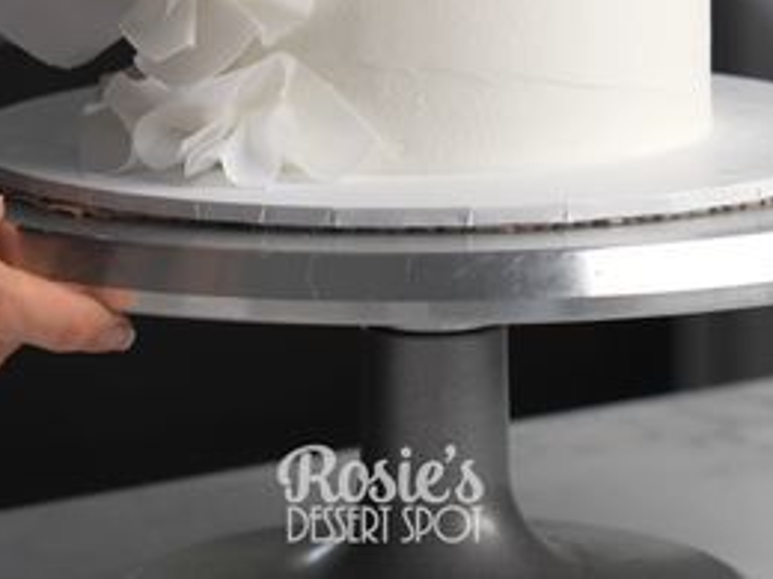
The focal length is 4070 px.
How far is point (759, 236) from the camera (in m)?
1.141
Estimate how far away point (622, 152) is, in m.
1.239
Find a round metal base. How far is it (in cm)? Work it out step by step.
Pixel: (515, 565)
Edges: (129, 577), (735, 571)
Span in pixels = sqrt((735 - 129)^2 + (577 - 571)^2) = 606 px
Physical span ≈ 19.7 cm
Distance = focal length * physical span / span in pixels = 4070 * 19.7 / 606 = 132.3 cm
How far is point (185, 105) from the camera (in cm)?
121.4
